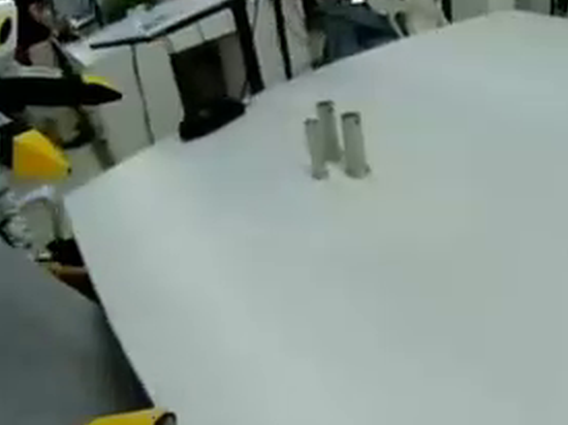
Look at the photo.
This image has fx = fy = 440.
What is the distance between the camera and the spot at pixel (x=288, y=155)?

around 51.7 centimeters

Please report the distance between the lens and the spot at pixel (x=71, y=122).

around 350.9 centimeters

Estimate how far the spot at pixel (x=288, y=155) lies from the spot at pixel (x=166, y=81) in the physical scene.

around 177.6 centimeters

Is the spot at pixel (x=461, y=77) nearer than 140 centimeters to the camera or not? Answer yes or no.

yes

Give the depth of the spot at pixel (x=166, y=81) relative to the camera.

around 208.1 centimeters

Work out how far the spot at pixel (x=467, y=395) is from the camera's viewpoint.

around 22.0 centimeters

